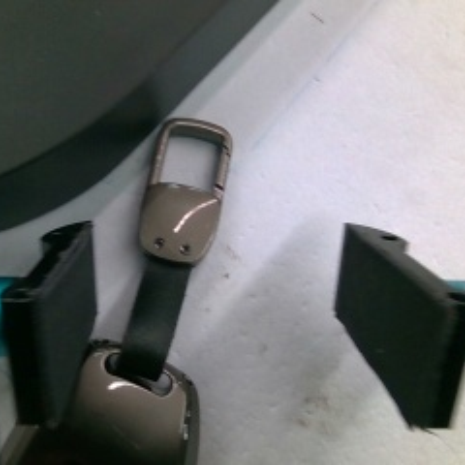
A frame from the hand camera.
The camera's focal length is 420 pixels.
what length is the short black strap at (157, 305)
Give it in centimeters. 2.8 centimeters end to end.
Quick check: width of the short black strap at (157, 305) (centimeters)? About 1.0 centimeters.
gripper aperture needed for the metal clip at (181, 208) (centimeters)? Approximately 2.1 centimeters.
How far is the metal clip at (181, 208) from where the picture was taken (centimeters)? I'd estimate 11.1 centimeters.
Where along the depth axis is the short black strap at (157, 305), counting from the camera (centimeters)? Around 9.9 centimeters.
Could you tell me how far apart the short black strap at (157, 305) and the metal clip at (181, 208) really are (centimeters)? Approximately 2.7 centimeters.
